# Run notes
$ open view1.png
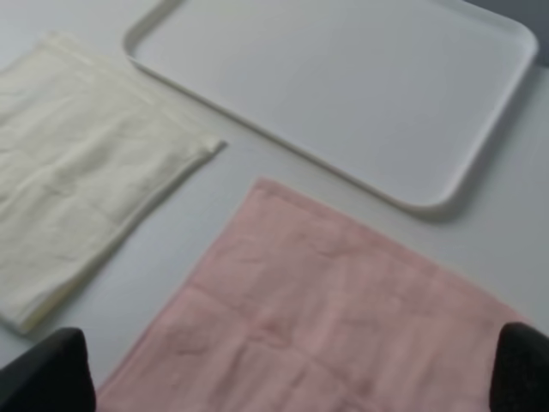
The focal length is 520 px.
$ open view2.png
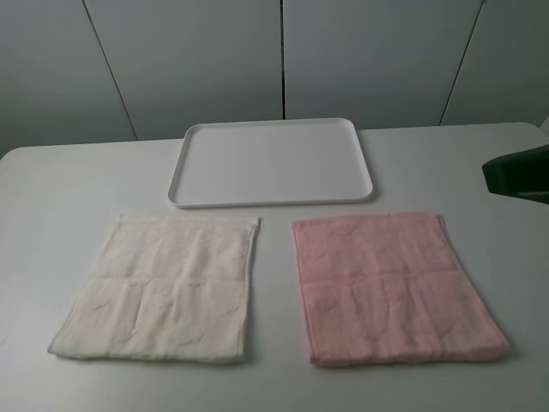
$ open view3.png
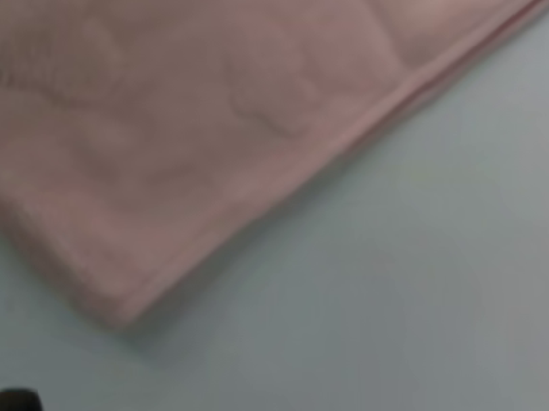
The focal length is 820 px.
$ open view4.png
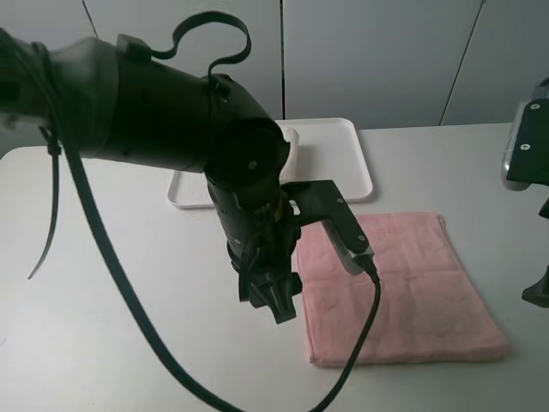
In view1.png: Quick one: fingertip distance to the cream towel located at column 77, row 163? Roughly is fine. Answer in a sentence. The cream towel located at column 77, row 163 lies roughly 390 mm from the fingertips.
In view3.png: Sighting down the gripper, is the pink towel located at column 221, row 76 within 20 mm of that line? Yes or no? no
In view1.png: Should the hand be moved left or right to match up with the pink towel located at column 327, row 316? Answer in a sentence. The lateral correction needed for the pink towel located at column 327, row 316 is to the right.
